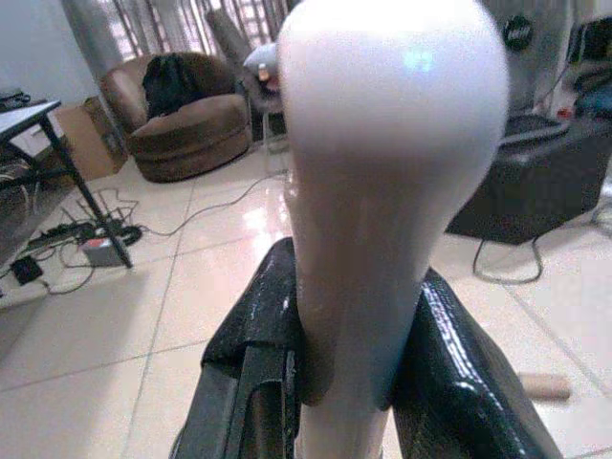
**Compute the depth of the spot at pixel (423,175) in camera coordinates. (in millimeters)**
61 millimetres.

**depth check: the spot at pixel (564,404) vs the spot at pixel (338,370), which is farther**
The spot at pixel (564,404).

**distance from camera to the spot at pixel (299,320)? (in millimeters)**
65 millimetres.

